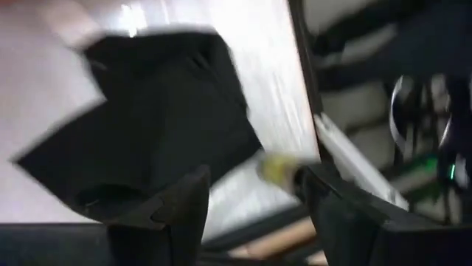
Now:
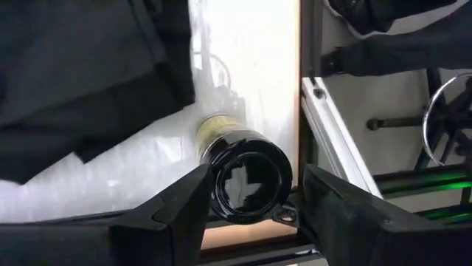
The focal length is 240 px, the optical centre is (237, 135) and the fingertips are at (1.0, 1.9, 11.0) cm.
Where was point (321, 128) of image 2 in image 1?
[337, 149]
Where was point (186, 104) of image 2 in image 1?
[256, 149]
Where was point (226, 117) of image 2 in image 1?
[278, 155]
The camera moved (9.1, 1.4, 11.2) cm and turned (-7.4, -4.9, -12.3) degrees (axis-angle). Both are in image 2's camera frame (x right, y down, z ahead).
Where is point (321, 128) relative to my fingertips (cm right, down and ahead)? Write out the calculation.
Match in image 1: (337, 149)
Lens distortion: small
With the camera's turn undone = (337, 149) rotated by (7.4, 4.9, 12.3) degrees = (359, 142)
Shift in x = 359 - 321 = 38 px
Pixels from centre = 359 - 237 = 122 px
Depth = (focal length * move right - pixels from centre * move ahead) / shift = (240 * 9.1 - 122 * 11.2) / 38 = (2184 - 1366.4) / 38 = 817.6 / 38 = 21.5 cm
Right of the camera = (x - centre x) * depth / focal length = (321 - 237) * 21.5 / 240 = 7.5 cm
Down from the camera = (y - centre y) * depth / focal length = (128 - 135) * 21.5 / 240 = -0.6 cm
From the fingertips = (right, down, depth) - fingertips = (7.5, -0.6, 21.5) - (1.0, 1.9, 11.0) = (6.5, -2.5, 10.5) cm
Between the fingers? no
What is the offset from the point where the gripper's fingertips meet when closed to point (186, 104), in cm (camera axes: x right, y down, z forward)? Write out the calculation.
Match in image 1: (256, 149)
Lens distortion: small
With the camera's turn undone = (256, 149) rotated by (7.4, 4.9, 12.3) degrees = (277, 124)
Shift in x = 277 - 186 = 91 px
Pixels from centre = 277 - 237 = 40 px
Depth = (focal length * move right - pixels from centre * move ahead) / shift = (240 * 9.1 - 40 * 11.2) / 91 = (2184 - 448) / 91 = 1736 / 91 = 19.1 cm
Right of the camera = (x - centre x) * depth / focal length = (186 - 237) * 19.1 / 240 = -4.1 cm
Down from the camera = (y - centre y) * depth / focal length = (104 - 135) * 19.1 / 240 = -2.5 cm
From the fingertips = (right, down, depth) - fingertips = (-4.1, -2.5, 19.1) - (1.0, 1.9, 11.0) = (-5.1, -4.4, 8.1) cm
Between the fingers? no
